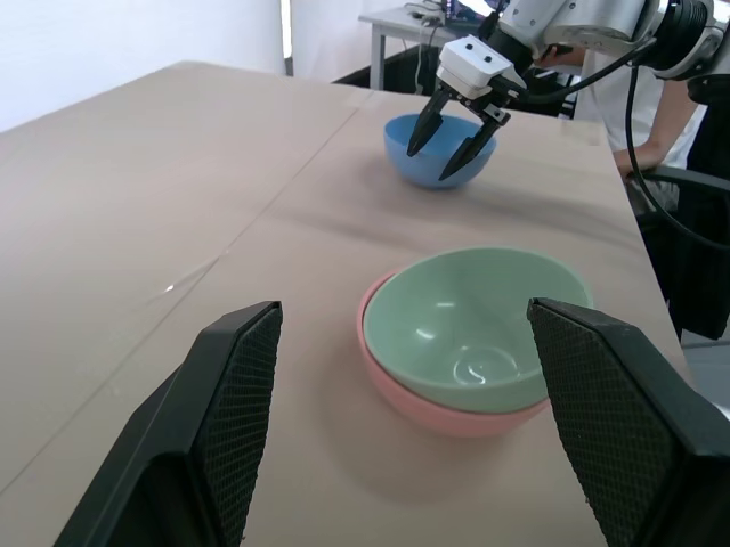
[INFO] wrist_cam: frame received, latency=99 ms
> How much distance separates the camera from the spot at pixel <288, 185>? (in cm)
52.1
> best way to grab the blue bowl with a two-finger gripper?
pinch one side of the rim gently
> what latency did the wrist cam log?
99 ms
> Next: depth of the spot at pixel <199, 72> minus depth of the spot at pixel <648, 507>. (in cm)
79.3
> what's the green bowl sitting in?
the pink bowl
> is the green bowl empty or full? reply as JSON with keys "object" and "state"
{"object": "green bowl", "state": "empty"}
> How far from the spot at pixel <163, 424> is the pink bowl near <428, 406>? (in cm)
18.5
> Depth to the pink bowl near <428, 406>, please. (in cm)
23.0
